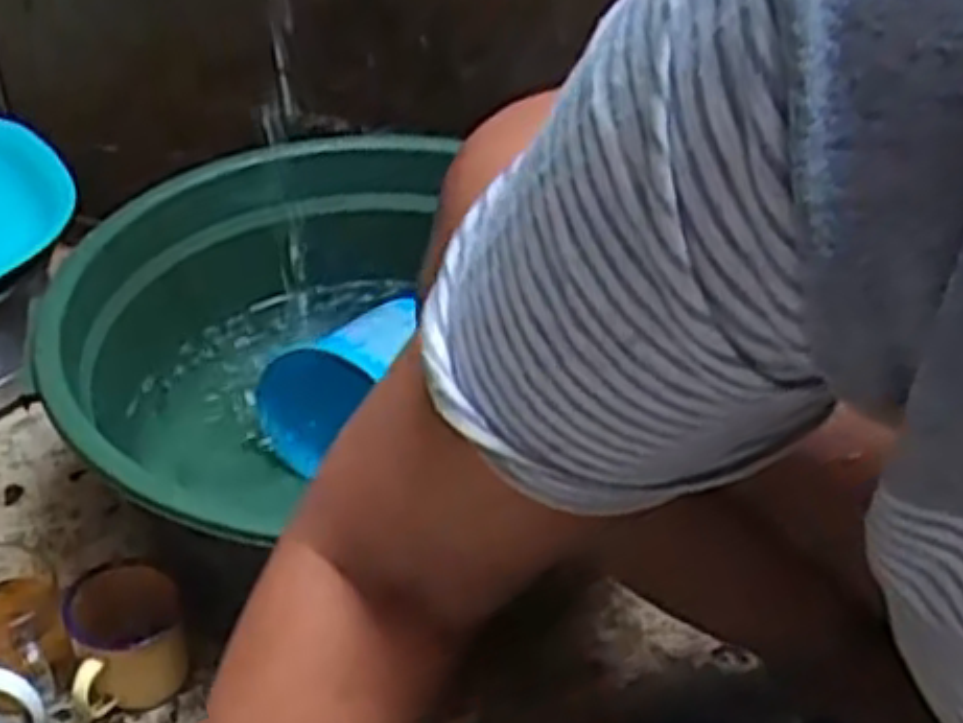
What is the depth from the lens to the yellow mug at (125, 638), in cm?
81.2
